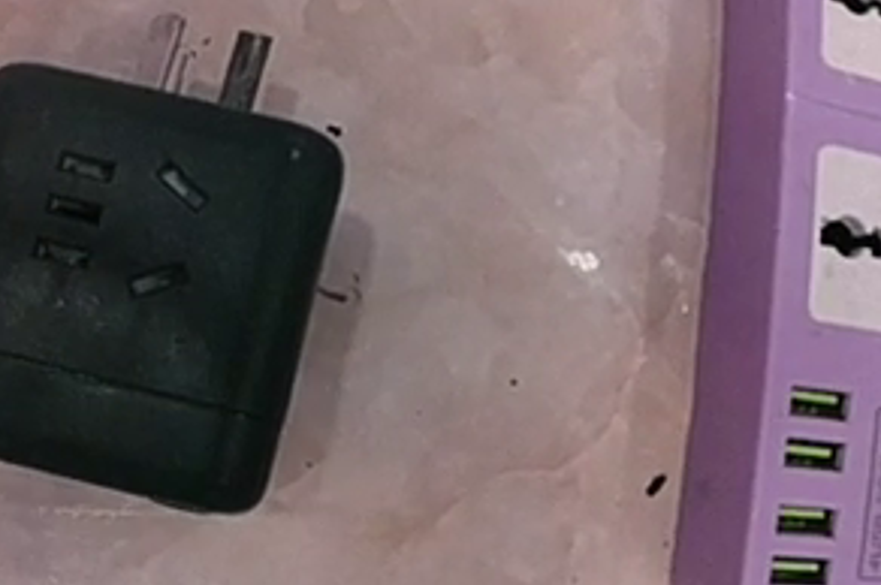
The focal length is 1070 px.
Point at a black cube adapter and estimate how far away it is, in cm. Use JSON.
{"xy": [116, 315], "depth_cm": 14.3}
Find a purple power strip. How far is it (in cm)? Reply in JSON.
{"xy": [846, 227], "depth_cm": 19.5}
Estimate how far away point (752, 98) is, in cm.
20.1
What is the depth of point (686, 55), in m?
0.219
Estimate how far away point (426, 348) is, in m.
0.208
